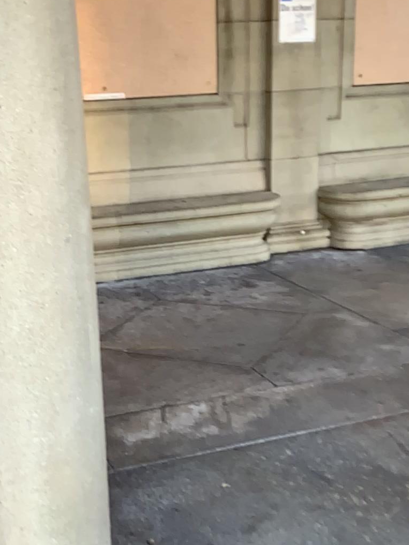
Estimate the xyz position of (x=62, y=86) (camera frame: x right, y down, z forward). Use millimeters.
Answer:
(-290, -380, 1759)

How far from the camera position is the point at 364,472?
3229 mm

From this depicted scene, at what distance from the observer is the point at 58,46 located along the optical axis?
1734mm

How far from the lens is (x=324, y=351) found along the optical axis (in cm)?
450

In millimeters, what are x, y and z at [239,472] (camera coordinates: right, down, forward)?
(137, 772, 3249)

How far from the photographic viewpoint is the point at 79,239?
187cm

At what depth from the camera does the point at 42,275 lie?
180 centimetres

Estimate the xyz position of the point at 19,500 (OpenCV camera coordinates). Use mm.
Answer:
(-418, 513, 1872)

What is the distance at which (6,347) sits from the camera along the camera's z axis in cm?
179

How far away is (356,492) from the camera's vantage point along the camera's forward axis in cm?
308

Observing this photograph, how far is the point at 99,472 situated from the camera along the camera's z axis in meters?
2.00

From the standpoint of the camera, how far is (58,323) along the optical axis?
6.08 ft
